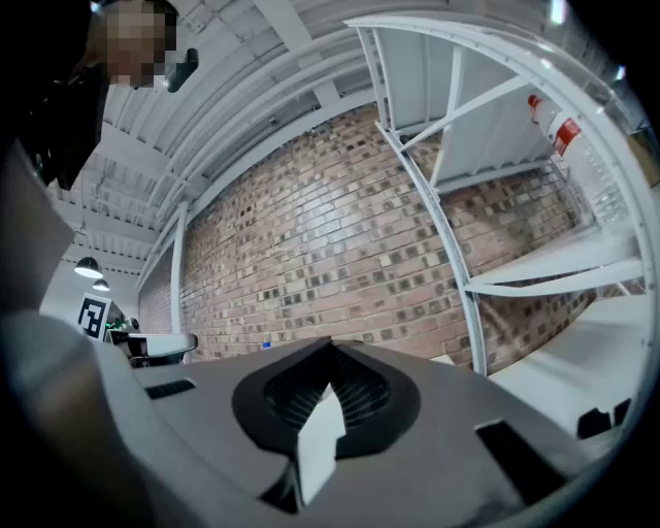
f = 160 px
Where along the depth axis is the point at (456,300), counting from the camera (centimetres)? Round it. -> ~52 cm
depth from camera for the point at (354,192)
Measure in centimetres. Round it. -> ~79 cm
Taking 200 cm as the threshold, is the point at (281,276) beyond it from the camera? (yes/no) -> no
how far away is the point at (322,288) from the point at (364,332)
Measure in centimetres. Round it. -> ~28 cm
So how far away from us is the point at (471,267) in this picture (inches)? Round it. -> ~20 in
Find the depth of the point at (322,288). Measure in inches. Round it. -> ~30 in
